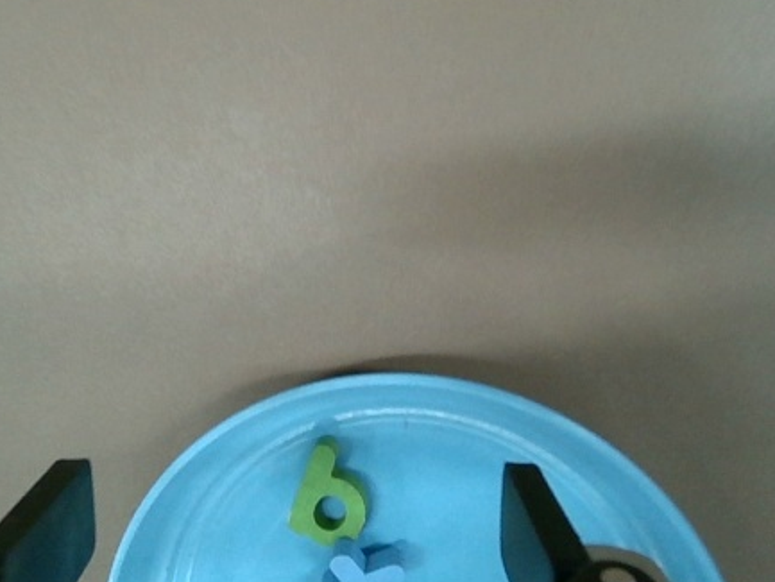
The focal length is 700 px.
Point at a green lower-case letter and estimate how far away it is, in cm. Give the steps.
Pixel: (328, 491)
Endpoints: (301, 483), (365, 506)
Span in pixels = √((365 - 301)² + (506 - 483)²) = 68 px
Actual span ≈ 2.2 cm
Distance from the camera = focal length · actual span / span in pixels = 700 · 2.2 / 68 = 22.6 cm
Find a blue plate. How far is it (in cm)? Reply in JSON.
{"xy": [192, 570], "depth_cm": 23.8}
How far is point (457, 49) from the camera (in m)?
0.22
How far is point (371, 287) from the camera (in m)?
0.23
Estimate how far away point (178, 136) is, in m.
0.24
